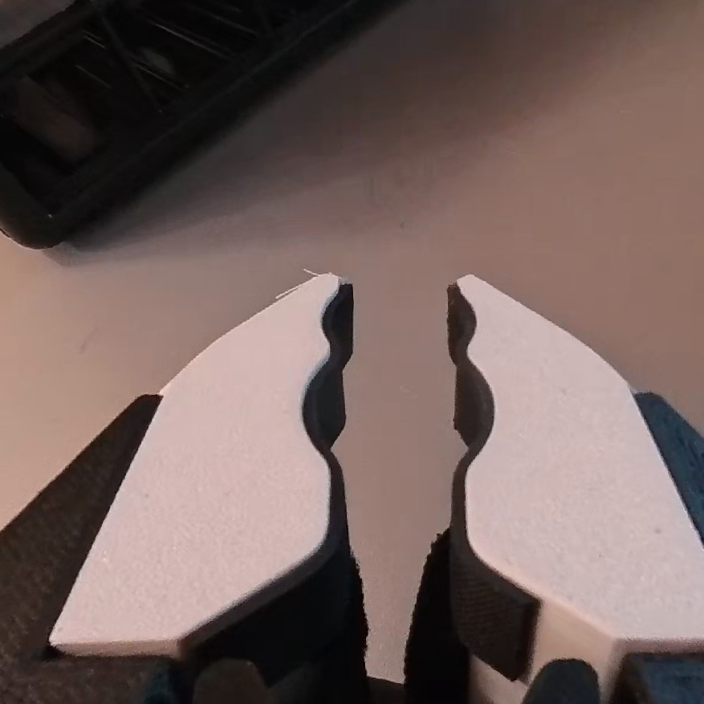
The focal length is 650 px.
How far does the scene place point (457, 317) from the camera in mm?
117

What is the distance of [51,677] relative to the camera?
64mm

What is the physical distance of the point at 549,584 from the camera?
6.7 cm

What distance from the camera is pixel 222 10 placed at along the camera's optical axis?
262mm

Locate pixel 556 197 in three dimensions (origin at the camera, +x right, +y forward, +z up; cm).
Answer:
(7.1, 21.2, 5.3)

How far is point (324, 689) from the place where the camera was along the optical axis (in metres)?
0.149

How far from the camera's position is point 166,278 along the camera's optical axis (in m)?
0.239

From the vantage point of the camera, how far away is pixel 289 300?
11.8 centimetres

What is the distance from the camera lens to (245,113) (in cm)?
28.4

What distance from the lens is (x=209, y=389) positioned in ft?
0.320
